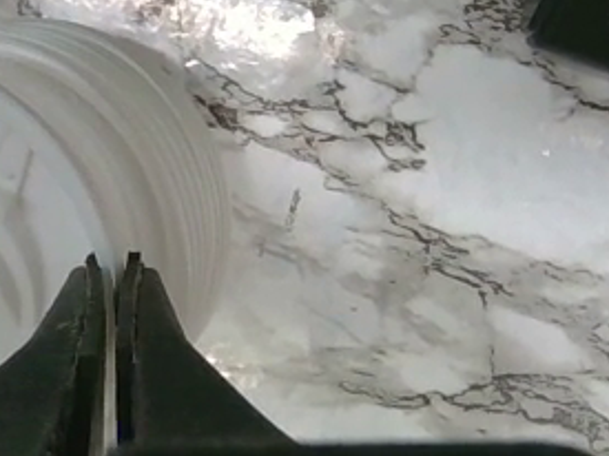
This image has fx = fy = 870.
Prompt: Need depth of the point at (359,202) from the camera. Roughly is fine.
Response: It's roughly 211 millimeters from the lens.

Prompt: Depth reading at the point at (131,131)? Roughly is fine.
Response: Close to 160 millimeters.

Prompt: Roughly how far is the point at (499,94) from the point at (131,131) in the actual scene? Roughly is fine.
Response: Looks like 89 millimeters.

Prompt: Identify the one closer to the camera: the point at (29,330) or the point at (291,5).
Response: The closer one is the point at (29,330).

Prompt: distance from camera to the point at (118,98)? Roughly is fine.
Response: About 167 millimeters.

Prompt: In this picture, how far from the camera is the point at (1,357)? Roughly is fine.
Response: It's roughly 150 millimeters from the lens.

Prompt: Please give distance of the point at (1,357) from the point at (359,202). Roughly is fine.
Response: My estimate is 95 millimeters.

